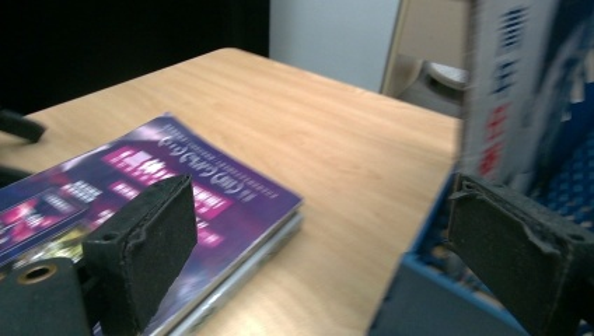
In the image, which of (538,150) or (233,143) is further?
(233,143)

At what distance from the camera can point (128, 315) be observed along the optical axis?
6.2 centimetres

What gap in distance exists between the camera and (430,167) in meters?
0.340

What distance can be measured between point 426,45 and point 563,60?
1325 mm

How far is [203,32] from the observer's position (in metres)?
1.615

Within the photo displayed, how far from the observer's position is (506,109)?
0.146 meters

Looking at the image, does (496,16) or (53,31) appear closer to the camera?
(496,16)

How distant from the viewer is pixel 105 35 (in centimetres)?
129.5

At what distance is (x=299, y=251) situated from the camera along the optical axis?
0.249 metres

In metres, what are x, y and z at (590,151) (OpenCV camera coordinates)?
(0.247, -0.013, 0.253)

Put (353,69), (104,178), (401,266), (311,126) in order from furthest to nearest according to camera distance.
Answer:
1. (353,69)
2. (311,126)
3. (104,178)
4. (401,266)

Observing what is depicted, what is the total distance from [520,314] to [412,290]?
0.276 ft

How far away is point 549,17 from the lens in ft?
0.461

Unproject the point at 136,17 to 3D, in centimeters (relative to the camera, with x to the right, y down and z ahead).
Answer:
(-72.2, -68.2, 136.8)

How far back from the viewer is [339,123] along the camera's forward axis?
0.404 meters

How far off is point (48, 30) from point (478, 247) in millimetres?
1519

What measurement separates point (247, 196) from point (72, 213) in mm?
132

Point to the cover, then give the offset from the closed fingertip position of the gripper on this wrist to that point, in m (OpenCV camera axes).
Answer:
(216, 174), offset (-0.079, -0.001, 0.157)
